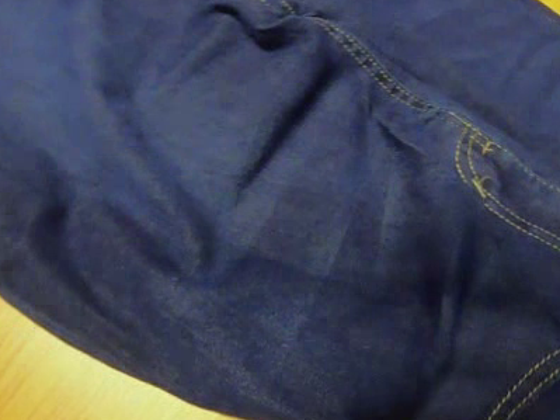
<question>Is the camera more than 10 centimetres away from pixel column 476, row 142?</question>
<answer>yes</answer>
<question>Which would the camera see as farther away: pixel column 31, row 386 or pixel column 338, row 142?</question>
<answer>pixel column 338, row 142</answer>
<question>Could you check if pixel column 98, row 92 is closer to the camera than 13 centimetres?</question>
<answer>no</answer>
